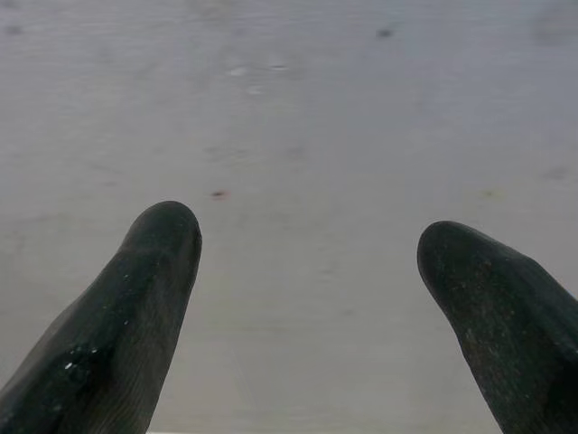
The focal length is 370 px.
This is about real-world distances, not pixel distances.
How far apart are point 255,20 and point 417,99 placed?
18.2 centimetres

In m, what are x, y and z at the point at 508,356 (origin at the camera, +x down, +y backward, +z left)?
(0.026, -0.068, -0.041)

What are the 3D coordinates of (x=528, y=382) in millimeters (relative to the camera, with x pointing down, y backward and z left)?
(29, -63, -41)

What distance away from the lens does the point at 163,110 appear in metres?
0.392

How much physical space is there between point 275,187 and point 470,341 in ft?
1.204

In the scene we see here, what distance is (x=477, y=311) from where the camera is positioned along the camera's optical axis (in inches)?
3.03

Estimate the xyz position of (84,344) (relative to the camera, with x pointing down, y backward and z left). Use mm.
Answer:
(19, -55, 31)

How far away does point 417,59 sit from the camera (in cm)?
36.1

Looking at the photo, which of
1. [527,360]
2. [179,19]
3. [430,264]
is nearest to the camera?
[527,360]

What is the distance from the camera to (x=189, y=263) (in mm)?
91

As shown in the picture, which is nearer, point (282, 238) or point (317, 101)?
point (317, 101)

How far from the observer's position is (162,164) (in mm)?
425

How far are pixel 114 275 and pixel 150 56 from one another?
359mm

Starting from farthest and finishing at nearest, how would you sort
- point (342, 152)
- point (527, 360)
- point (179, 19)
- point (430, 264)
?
point (342, 152) > point (179, 19) > point (430, 264) > point (527, 360)

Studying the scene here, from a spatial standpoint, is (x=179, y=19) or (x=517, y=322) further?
(x=179, y=19)

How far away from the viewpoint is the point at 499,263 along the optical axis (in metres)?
0.074

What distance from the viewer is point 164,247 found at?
0.078m

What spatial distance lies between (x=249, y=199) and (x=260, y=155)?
58 mm

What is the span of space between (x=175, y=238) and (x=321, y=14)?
32.7 cm

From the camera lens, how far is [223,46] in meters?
0.357

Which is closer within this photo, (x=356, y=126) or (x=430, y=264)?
(x=430, y=264)

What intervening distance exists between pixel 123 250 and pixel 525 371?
0.080m

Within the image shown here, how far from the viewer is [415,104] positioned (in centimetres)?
38.3
